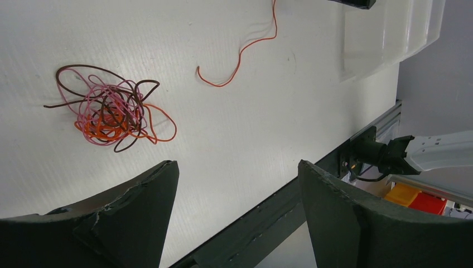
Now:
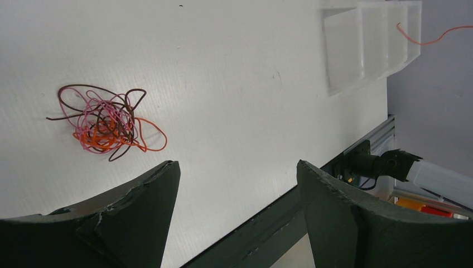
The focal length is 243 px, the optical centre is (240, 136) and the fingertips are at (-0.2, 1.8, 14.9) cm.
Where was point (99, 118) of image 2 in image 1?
[103, 105]
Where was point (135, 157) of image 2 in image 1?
[142, 147]
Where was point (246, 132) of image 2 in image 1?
[257, 118]
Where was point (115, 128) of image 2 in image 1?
[122, 120]
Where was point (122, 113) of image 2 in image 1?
[131, 104]
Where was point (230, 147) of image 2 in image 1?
[240, 134]
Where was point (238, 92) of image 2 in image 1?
[251, 75]
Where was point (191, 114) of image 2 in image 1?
[202, 99]
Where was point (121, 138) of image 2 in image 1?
[127, 129]
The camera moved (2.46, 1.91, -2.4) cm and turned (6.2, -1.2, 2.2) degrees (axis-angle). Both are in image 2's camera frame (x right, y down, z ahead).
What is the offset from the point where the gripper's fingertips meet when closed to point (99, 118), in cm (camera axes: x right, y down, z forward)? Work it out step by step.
In image 1: (103, 105)
Lens distortion: small
With the camera's turn undone = (103, 105) rotated by (-6.2, 1.2, -2.2) degrees = (110, 137)
Shift in y = 137 − 118 = 19 px
Pixels from centre = 137 − 136 = 1 px
Depth = (focal length × move down − pixels from centre × move ahead) / shift = (243 × 1.91 − 1 × (-2.4)) / 19 = (464.13 − (-2.4)) / 19 = 466.53 / 19 = 24.6 cm
Right of the camera ≈ -14.5 cm
Down from the camera ≈ -1.8 cm
From the fingertips = (right, down, depth) − fingertips = (-14.5, -1.8, 24.6) − (-0.2, 1.8, 14.9) = (-14.3, -3.6, 9.7) cm
Between the fingers? no
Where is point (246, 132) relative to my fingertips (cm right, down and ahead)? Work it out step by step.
In image 1: (257, 118)
Lens distortion: small
With the camera's turn undone = (257, 118) rotated by (-6.2, 1.2, -2.2) degrees = (262, 144)
Shift in x = 262 − 246 = 16 px
Pixels from centre = 262 − 240 = 22 px
Depth = (focal length × move right − pixels from centre × move ahead) / shift = (243 × 2.46 − 22 × (-2.4)) / 16 = (597.78 − (-52.8)) / 16 = 650.58 / 16 = 40.7 cm
Right of the camera ≈ 1.1 cm
Down from the camera ≈ -0.8 cm
From the fingertips = (right, down, depth) − fingertips = (1.1, -0.8, 40.7) − (-0.2, 1.8, 14.9) = (1.3, -2.6, 25.8) cm
Between the fingers? no
